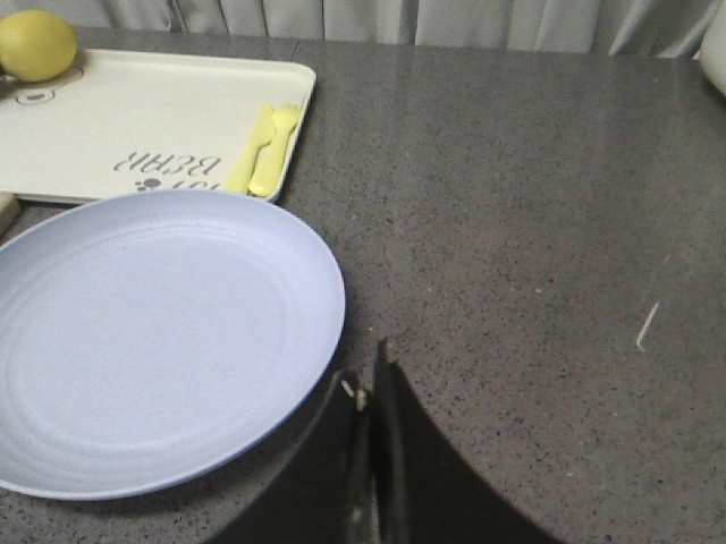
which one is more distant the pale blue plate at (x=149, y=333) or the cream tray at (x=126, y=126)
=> cream tray
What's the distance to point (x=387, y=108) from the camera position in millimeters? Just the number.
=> 566
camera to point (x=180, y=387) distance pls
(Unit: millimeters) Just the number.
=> 314
